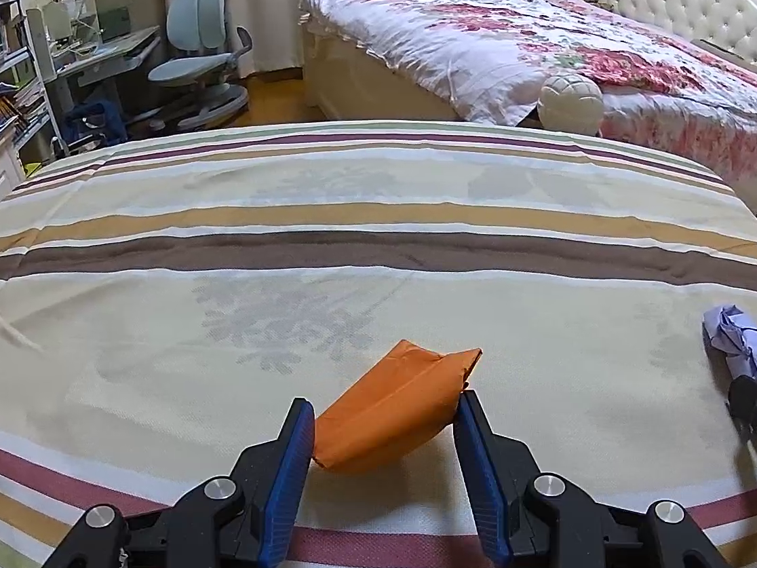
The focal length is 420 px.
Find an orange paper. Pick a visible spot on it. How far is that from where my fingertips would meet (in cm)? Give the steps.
Where the fingertips would meet: at (381, 414), depth ≈ 13.1 cm
Orange paper: at (405, 399), depth ≈ 11.5 cm
Ahead = object depth - fingertip depth = 11.5 - 13.1 = -1.6 cm
Right of the fingertips ≈ 0.7 cm
Down from the fingertips ≈ -0.9 cm
Total distance = sqrt(ahead^2 + right^2 + down^2) = sqrt((-1.6)^2 + 0.7^2 + (-0.9)^2) = 2.0 cm
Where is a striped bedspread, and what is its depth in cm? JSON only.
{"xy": [133, 322], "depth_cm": 17.9}
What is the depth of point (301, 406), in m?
0.113
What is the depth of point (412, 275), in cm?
19.8
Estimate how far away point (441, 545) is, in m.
0.114
